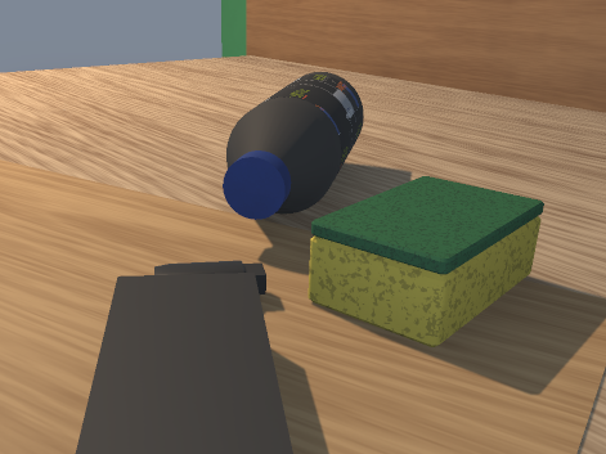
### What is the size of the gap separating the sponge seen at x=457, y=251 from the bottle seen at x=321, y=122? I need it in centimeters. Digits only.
4.0

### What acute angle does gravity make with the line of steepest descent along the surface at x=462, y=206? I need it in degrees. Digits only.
90

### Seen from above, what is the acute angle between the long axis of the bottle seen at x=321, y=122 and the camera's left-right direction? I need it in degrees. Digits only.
79

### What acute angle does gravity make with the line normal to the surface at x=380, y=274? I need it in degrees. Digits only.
90

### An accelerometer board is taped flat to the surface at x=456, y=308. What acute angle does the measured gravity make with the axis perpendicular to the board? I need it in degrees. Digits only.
90

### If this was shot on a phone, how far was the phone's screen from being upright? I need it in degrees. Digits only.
20

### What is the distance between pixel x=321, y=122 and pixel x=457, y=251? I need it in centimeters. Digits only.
14.0

